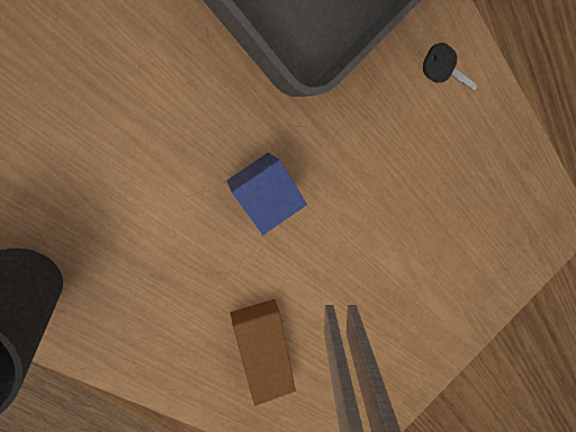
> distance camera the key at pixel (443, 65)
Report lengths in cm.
25.1
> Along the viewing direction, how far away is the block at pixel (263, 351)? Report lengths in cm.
26.8
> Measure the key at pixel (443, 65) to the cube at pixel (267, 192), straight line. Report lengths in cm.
17.4
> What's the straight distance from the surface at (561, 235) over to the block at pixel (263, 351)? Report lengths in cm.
34.4
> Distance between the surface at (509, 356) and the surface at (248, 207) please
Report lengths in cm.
39.8
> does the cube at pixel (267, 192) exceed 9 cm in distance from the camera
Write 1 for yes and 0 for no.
1
